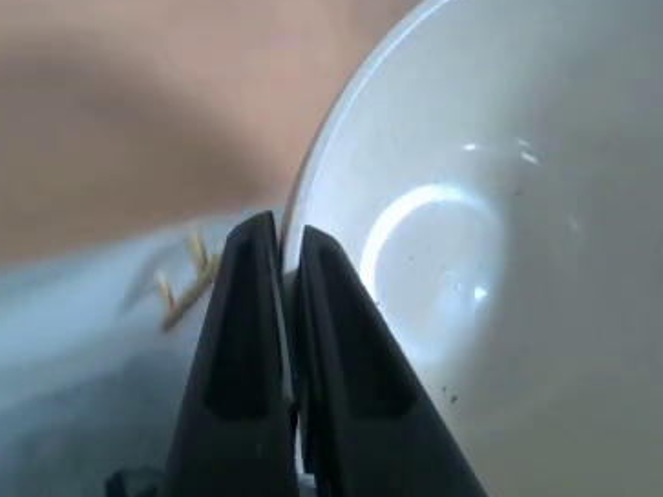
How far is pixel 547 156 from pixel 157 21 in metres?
0.158

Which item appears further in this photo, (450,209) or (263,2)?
(263,2)

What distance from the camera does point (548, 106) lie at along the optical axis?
0.621 feet

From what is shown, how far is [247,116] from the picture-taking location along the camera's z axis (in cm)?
24.6

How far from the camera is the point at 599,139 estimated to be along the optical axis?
19.5 cm

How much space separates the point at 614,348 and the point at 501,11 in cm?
10.8

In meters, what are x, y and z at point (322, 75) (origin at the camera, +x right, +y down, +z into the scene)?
(-0.005, -0.078, 0.274)

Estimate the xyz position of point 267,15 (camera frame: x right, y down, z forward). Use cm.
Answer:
(-3.0, -10.5, 27.1)

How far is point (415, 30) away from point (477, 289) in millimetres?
89

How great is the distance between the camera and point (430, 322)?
19.5cm

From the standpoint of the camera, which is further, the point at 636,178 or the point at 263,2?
the point at 263,2

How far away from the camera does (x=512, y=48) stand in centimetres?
17.1

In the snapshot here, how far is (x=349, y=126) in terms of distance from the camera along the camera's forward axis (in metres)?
0.151

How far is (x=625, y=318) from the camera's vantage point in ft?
0.655

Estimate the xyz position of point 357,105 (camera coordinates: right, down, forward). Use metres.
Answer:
(0.005, -0.033, 0.143)

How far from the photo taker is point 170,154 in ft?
0.730

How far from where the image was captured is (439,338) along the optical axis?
7.73 inches

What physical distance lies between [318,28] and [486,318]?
0.523 ft

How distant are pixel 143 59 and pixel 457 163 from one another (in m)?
0.129

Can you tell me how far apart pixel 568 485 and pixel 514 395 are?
1.17 inches
